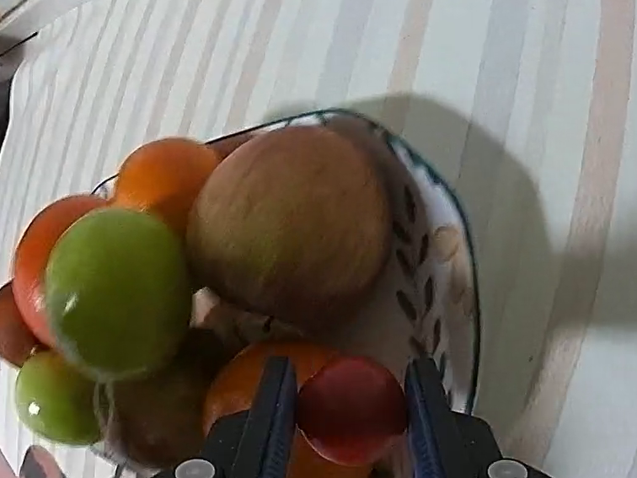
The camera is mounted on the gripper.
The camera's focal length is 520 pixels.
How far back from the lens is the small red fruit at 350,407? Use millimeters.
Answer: 109
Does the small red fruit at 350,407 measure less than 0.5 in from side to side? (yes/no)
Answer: no
